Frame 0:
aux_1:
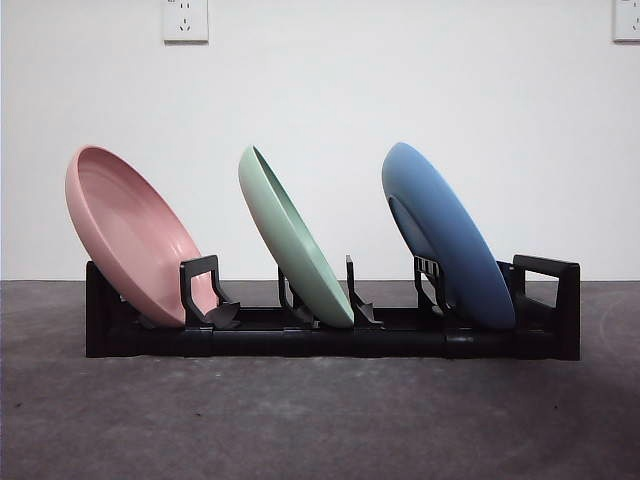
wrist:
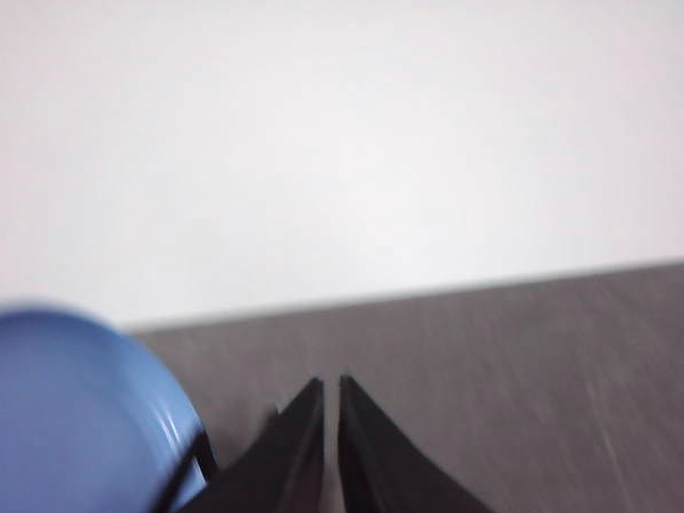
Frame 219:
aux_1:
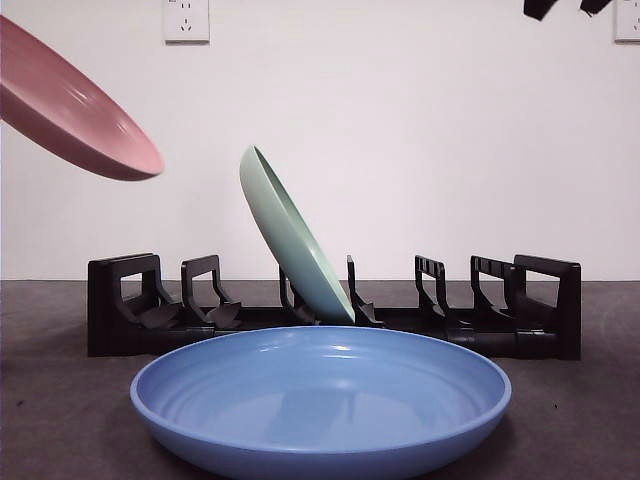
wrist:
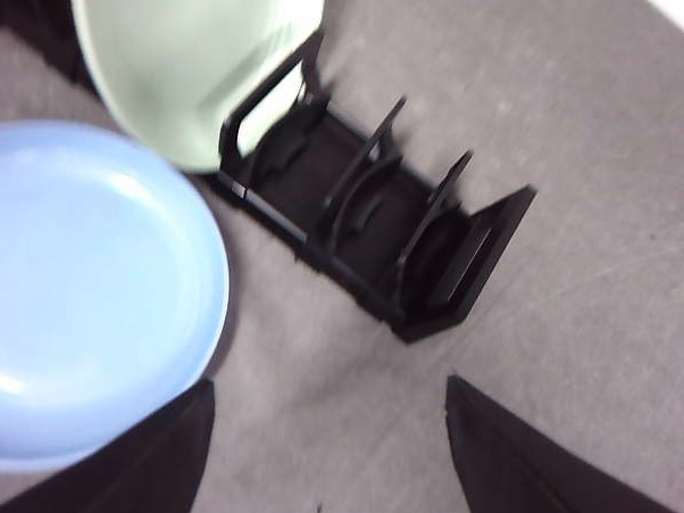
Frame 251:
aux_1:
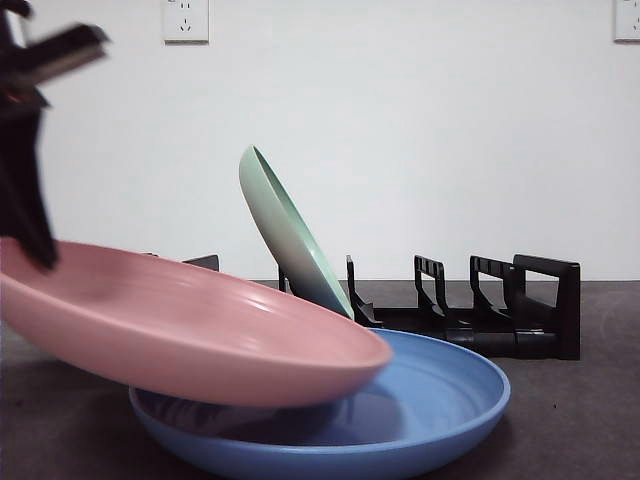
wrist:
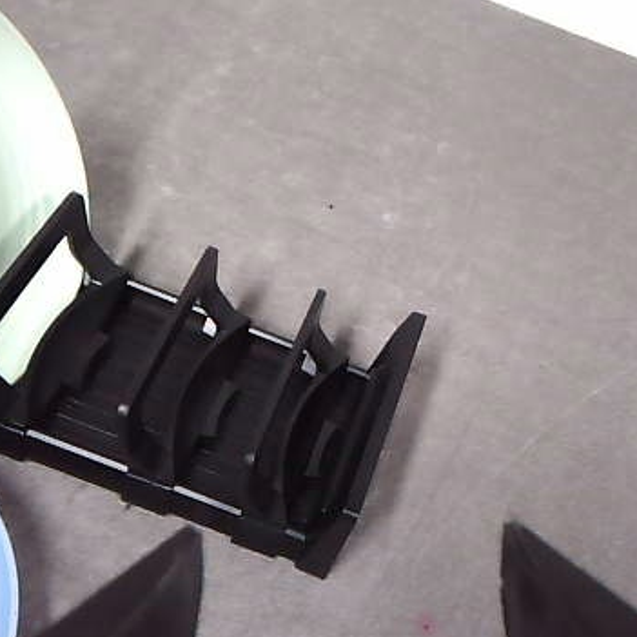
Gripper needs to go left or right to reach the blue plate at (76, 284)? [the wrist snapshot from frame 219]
left
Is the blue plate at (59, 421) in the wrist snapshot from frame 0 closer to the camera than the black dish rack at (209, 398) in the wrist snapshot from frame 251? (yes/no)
yes
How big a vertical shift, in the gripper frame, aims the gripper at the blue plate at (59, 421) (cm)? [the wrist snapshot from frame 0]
down by 13.9cm
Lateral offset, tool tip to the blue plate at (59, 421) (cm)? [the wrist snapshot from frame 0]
left by 17.5cm
